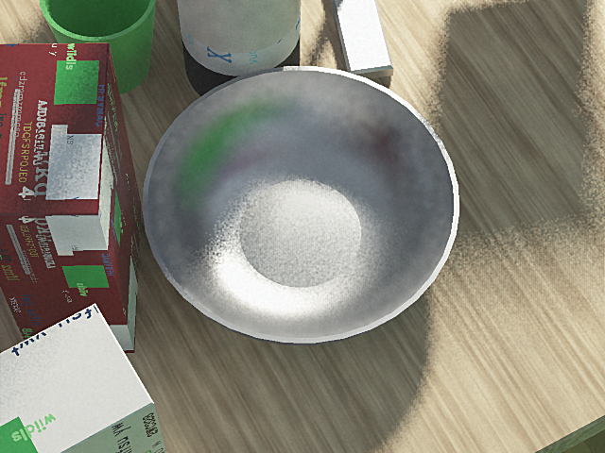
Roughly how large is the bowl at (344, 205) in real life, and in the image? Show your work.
Actual size: about 18.5 cm
Edge pixels: (142, 205), (458, 205)
Apparent size = 458 - 142 = 316 px
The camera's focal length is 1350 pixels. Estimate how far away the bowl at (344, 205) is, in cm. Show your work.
Distance = focal length * actual size / apparent size = 1350 * 18.5 / 316 = 79.0 cm
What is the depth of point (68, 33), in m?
0.81
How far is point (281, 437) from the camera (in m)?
0.78
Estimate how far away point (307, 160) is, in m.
0.85
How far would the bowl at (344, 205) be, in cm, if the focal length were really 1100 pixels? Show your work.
Distance = focal length * actual size / apparent size = 1100 * 18.5 / 316 = 64.4 cm
